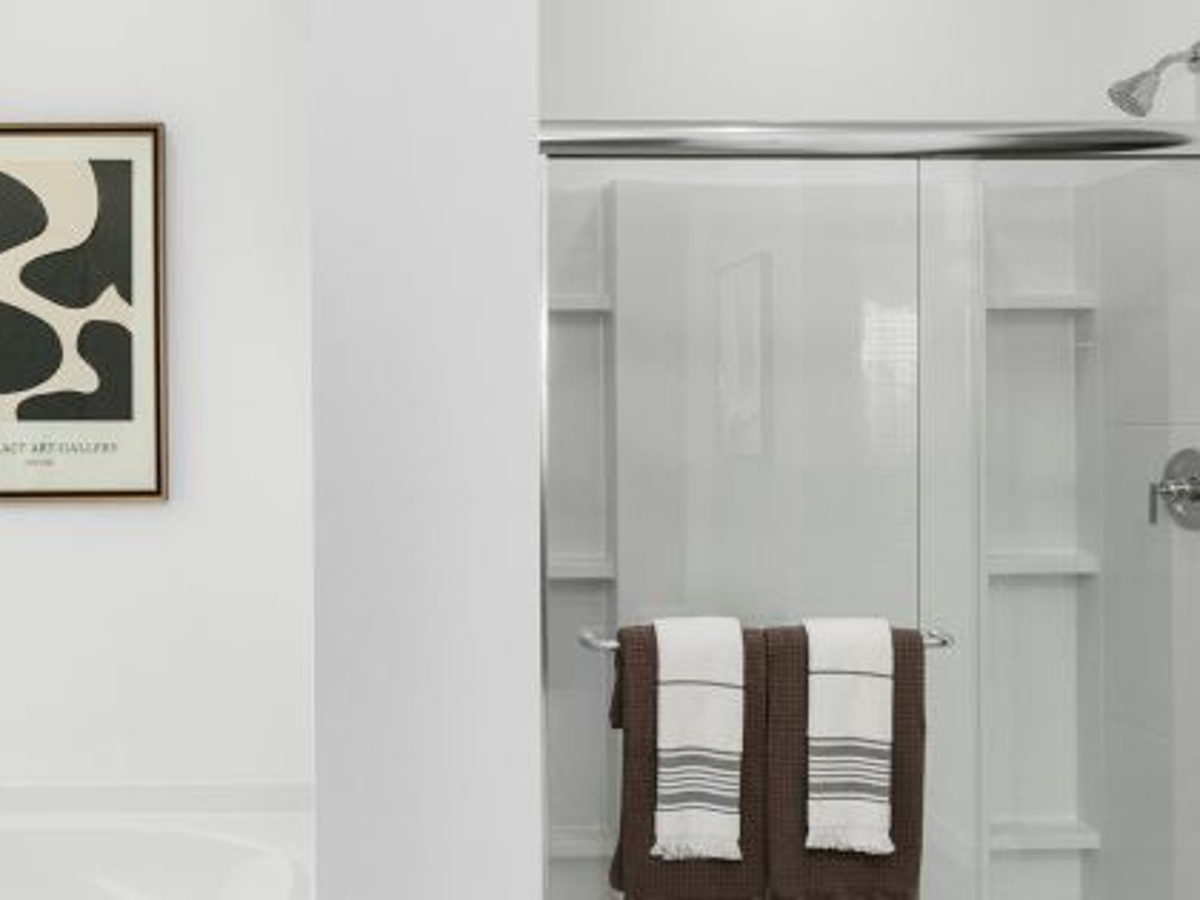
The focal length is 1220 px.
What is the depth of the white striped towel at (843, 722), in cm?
192.1
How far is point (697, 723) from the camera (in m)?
1.908
